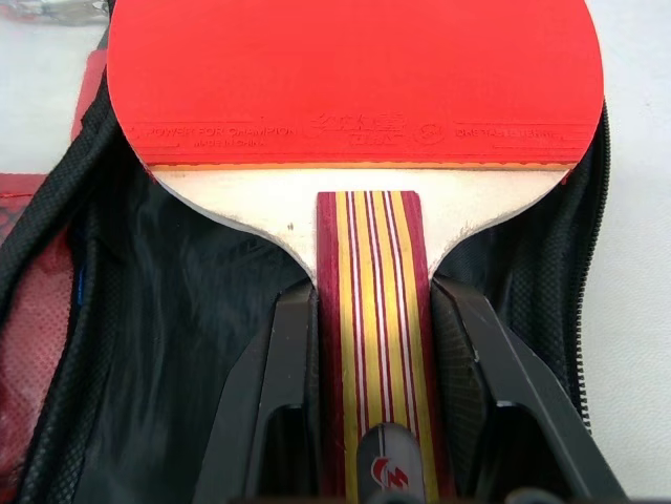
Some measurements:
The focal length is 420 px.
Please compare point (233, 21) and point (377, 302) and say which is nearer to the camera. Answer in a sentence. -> Comparing how far point (233, 21) and point (377, 302) are from the camera, the nearer is point (377, 302).
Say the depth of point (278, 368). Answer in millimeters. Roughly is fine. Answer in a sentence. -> Measured from the camera, point (278, 368) is 64 mm away.
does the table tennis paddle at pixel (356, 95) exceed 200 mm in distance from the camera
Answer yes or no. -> No
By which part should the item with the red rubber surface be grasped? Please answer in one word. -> Handle
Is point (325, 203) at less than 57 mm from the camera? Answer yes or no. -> No
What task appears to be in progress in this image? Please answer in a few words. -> Moving a table tennis paddle at a bag.
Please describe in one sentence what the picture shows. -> A gripper holds the striped handle of a table tennis paddle with red rubber above an open black bag with red parts, which lies on a white surface.
